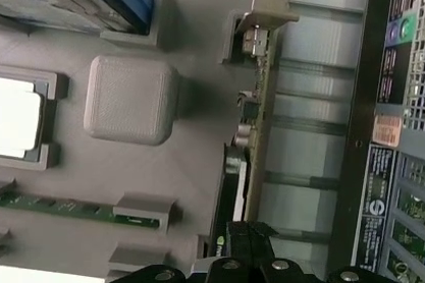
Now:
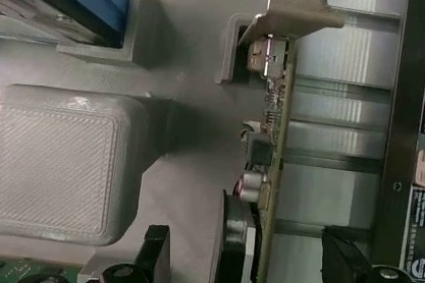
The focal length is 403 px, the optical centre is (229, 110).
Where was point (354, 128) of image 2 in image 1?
[327, 100]
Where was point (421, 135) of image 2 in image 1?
[377, 104]
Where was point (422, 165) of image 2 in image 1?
[377, 126]
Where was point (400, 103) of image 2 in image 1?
[361, 79]
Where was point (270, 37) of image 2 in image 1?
[257, 27]
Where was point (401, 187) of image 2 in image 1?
[361, 145]
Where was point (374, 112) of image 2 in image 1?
[342, 87]
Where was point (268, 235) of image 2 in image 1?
[255, 167]
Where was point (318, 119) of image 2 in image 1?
[299, 92]
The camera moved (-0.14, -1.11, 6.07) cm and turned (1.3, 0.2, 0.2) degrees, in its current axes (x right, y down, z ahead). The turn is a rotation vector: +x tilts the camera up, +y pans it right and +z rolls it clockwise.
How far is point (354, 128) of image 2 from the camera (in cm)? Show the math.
Match in image 1: (327, 100)
Lens distortion: small
Corrected for the turn = (327, 100) rotated by (-1.3, -0.2, -0.2) degrees = (325, 109)
Disparity in x = 325 − 354 = -29 px
Pixels from centre = 325 − 229 = 96 px
Depth = (focal length × move right − pixels from centre × move ahead) / disparity = (403 × (-0.14) − 96 × 6.07) / (-29) = (-56.42 − 582.72) / (-29) = -639.14 / (-29) = 22.0 cm
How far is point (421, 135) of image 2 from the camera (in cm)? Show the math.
Match in image 1: (377, 104)
Lens distortion: small
Corrected for the turn = (377, 104) rotated by (-1.3, -0.2, -0.2) degrees = (375, 113)
Disparity in x = 375 − 421 = -46 px
Pixels from centre = 375 − 229 = 146 px
Depth = (focal length × move right − pixels from centre × move ahead) / disparity = (403 × (-0.14) − 146 × 6.07) / (-46) = (-56.42 − 886.22) / (-46) = -942.64 / (-46) = 20.5 cm
